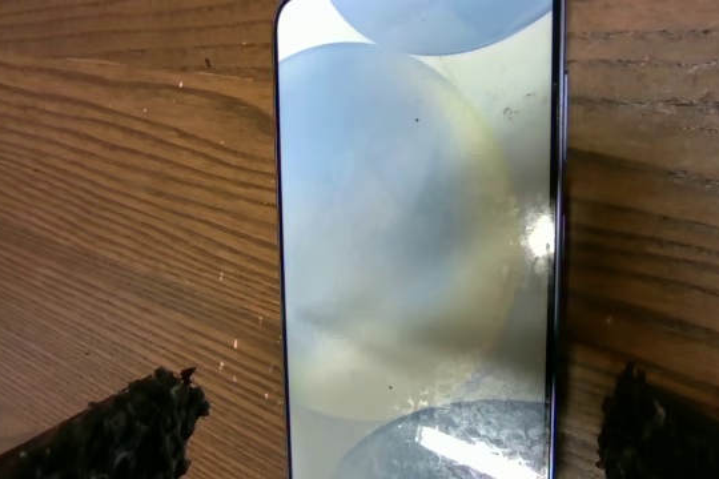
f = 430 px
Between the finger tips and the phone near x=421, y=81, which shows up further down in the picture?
The finger tips.
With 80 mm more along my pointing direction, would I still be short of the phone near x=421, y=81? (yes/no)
No.
